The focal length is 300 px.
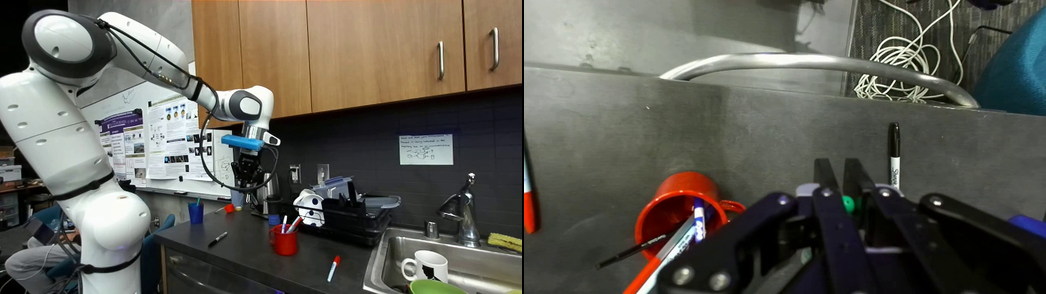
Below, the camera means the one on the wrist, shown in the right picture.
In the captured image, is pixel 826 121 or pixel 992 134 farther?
pixel 992 134

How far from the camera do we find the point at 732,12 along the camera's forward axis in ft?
3.733

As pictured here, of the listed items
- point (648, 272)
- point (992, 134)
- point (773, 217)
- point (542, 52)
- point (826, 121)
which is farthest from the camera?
point (542, 52)

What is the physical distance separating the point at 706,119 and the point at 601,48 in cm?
95.7

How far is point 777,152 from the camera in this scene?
15.62 inches

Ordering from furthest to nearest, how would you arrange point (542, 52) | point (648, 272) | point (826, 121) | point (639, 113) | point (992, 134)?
point (542, 52), point (992, 134), point (826, 121), point (639, 113), point (648, 272)

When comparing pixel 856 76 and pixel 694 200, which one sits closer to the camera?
pixel 694 200

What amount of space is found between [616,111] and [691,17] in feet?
2.943

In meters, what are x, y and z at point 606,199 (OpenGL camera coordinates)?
(-0.218, -0.064, -0.364)

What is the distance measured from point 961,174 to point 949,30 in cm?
117.3

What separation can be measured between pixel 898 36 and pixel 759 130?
1176 mm

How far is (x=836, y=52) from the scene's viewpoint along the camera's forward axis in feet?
4.199

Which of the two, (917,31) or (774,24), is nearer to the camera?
(774,24)

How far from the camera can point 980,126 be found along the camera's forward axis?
457mm

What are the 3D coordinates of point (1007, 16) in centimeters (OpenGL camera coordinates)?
(104.2, 61.4, -140.6)

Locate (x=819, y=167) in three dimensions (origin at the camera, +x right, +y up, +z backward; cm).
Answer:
(1.8, -1.1, -15.6)

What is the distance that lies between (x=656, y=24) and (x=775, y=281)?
1.023 meters

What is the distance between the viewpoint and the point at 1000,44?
142.0 centimetres

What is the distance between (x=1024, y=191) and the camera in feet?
1.664

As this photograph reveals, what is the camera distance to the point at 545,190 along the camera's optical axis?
1.139 feet

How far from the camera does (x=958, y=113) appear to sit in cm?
44.3

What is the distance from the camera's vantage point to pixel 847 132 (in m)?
0.413

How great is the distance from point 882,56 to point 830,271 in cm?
138.7
